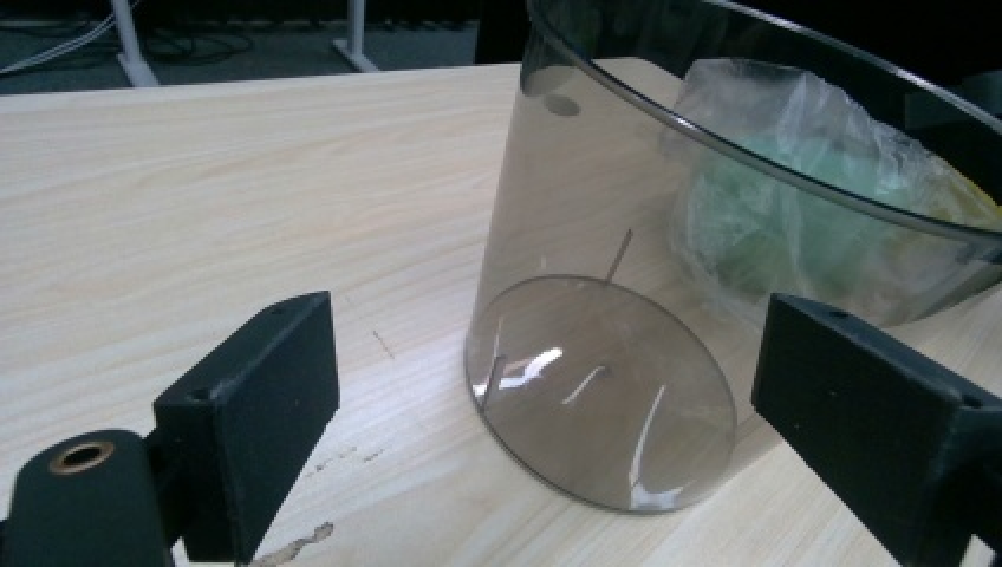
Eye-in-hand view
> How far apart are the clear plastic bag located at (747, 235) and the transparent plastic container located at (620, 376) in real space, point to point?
6.3cm
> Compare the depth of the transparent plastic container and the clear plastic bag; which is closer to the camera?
the clear plastic bag
